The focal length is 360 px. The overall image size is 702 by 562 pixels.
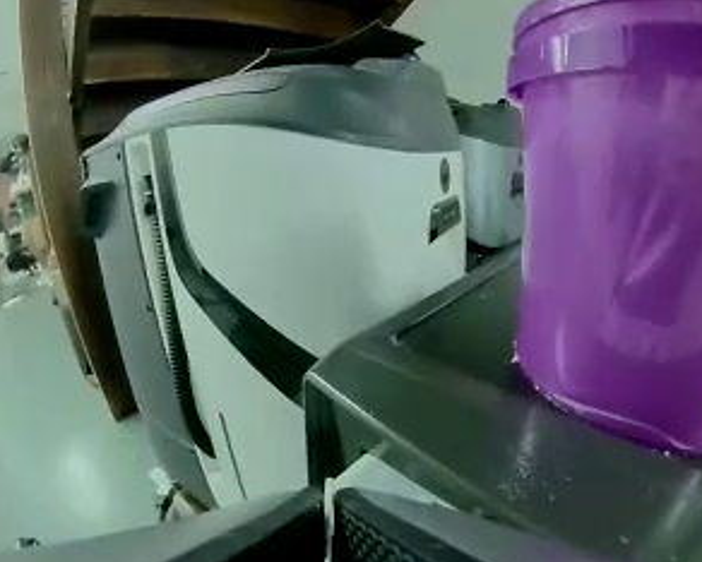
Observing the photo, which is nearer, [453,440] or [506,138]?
[453,440]

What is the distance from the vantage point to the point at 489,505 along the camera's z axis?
4.13 inches

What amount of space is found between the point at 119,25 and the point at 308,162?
112.9 cm

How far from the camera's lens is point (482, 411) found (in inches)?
5.80

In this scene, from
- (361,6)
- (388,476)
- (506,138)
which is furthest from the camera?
(361,6)

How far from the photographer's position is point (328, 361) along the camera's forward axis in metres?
0.192

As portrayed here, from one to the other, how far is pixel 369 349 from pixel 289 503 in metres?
0.116

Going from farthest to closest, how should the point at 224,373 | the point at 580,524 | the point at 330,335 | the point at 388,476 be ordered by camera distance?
the point at 224,373 > the point at 330,335 > the point at 388,476 > the point at 580,524

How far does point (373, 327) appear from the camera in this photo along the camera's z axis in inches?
8.81

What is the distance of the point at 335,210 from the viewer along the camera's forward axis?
0.395 meters

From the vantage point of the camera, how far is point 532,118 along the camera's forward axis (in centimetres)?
14.6

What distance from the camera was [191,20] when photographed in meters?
1.040

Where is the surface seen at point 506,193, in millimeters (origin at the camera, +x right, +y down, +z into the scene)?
(458, -264, 1030)

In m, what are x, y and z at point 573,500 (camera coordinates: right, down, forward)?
(0.076, 0.073, 0.099)

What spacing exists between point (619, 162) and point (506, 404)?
0.108m

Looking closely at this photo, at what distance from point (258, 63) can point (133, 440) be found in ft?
4.616

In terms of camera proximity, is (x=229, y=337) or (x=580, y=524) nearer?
(x=580, y=524)

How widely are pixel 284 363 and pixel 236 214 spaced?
0.195 m

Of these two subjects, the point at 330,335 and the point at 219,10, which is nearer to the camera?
the point at 330,335

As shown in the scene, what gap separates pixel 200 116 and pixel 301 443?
446mm

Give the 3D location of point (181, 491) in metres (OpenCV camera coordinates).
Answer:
(-0.464, 0.570, 0.837)

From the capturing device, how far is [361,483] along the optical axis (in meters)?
0.167

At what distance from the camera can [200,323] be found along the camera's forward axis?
488 millimetres
